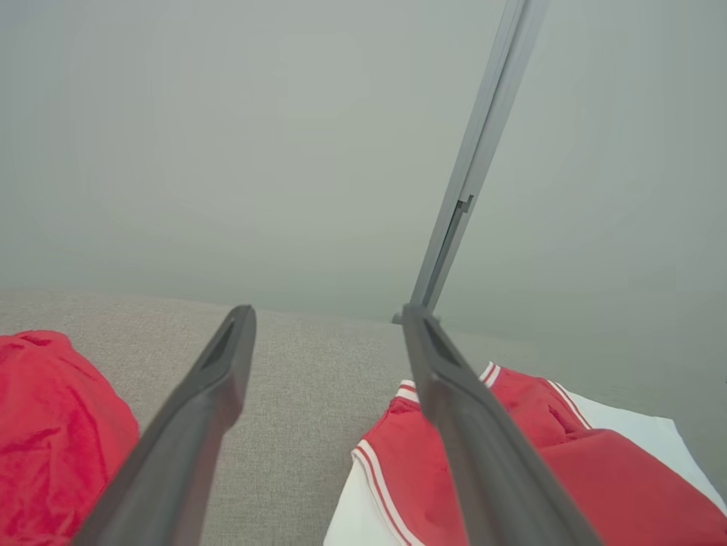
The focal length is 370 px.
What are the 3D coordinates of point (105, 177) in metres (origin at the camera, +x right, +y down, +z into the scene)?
(-0.424, -0.159, 0.583)

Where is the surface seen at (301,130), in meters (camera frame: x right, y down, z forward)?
(-0.103, -0.233, 0.612)

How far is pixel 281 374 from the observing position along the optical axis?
328 mm

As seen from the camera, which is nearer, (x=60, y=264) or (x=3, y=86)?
(x=3, y=86)

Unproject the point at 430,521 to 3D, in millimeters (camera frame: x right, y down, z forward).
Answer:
(41, 152, 222)

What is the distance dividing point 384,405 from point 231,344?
0.26 m

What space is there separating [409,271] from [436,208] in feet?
0.43

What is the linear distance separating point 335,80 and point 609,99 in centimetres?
48.8

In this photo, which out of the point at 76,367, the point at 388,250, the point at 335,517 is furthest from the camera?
the point at 388,250

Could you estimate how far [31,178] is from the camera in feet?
1.84

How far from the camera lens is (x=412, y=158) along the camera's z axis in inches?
26.13

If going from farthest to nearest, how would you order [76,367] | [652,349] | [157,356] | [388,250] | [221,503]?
[652,349], [388,250], [157,356], [76,367], [221,503]

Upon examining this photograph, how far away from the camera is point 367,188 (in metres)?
0.67

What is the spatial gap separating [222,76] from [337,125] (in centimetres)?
19.0

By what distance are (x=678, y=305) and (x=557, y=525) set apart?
1120 mm

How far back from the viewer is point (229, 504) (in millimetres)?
209

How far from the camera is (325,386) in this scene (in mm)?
325

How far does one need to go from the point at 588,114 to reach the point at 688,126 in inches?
8.42

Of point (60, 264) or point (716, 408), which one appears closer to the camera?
point (716, 408)

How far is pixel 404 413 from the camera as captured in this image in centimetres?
26.1

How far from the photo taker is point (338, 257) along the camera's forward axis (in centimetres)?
71.4

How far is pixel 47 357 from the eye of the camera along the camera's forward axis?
23.3cm

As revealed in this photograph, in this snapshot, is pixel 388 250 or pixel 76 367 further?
pixel 388 250
